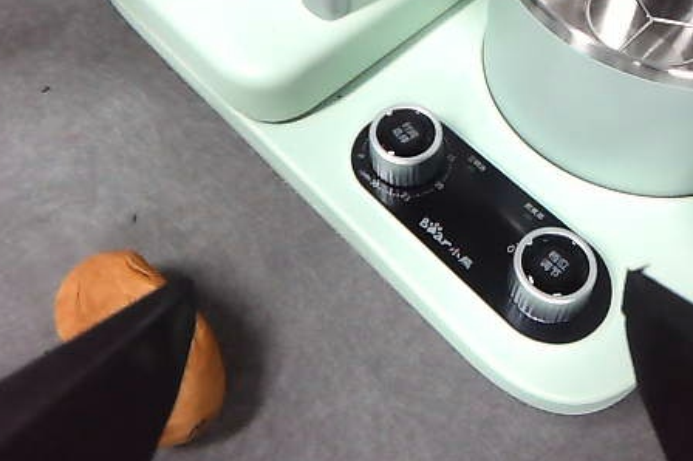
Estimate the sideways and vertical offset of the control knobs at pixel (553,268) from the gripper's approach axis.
right 57 mm; down 80 mm

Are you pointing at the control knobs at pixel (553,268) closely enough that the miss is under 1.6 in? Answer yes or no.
no

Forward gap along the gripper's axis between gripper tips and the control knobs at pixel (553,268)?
around 134 mm

